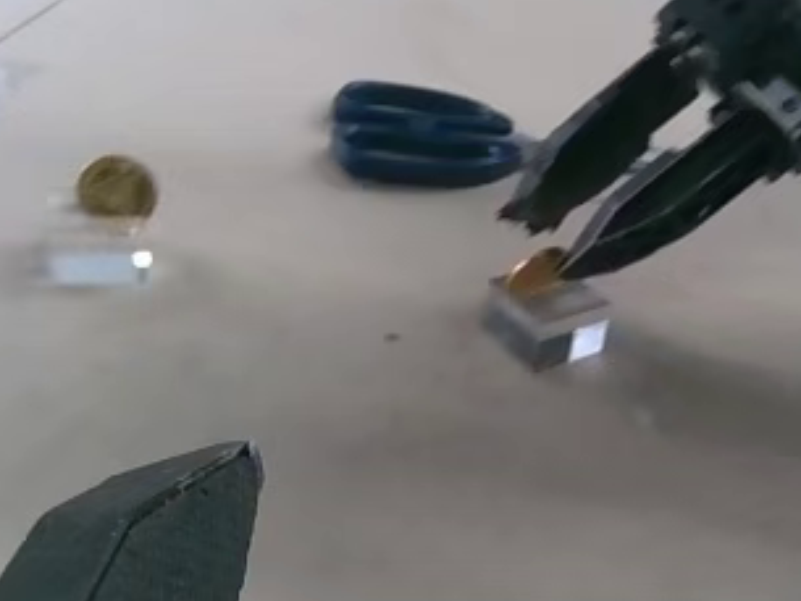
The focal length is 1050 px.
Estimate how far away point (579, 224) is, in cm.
37.4
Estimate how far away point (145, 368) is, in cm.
28.5
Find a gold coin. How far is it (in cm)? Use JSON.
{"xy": [114, 190], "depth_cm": 32.4}
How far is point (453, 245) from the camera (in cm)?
36.6
